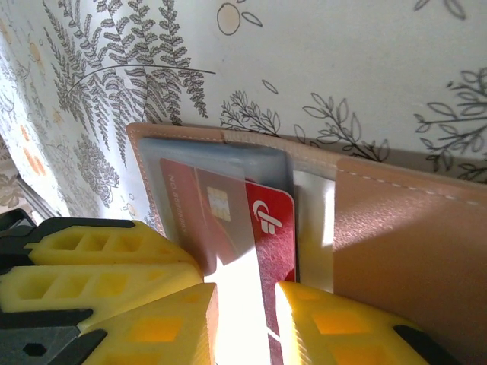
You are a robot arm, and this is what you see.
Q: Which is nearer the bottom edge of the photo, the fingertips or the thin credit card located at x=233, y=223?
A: the fingertips
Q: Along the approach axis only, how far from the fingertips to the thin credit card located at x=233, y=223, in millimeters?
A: 13 mm
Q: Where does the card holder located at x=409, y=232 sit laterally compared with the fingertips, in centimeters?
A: right by 3.4 cm
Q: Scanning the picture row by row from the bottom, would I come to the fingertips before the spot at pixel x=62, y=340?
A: no
